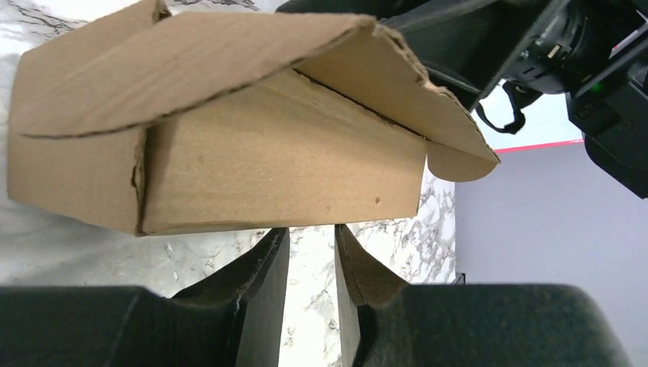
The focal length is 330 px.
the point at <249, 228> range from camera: 99mm.
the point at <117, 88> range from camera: 64mm.
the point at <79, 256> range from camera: 136mm.
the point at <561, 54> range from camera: 188mm.
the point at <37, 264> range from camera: 124mm.
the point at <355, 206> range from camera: 146mm.
